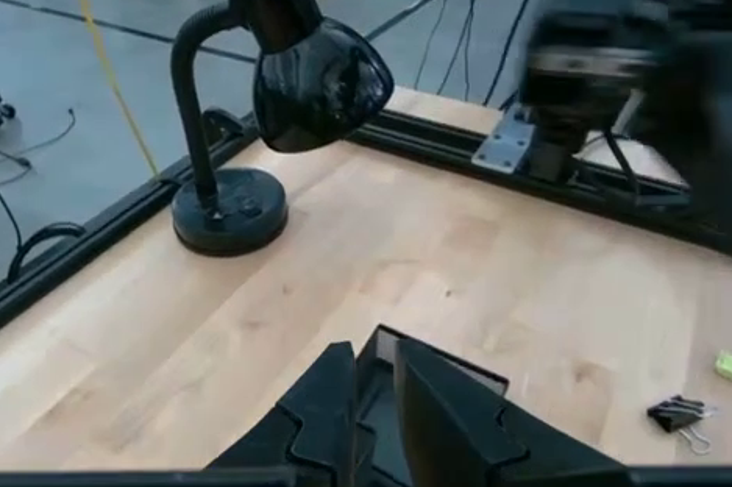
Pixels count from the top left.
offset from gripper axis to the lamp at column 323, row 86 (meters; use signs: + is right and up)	[-0.010, 0.055]
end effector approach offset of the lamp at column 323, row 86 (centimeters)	34.1
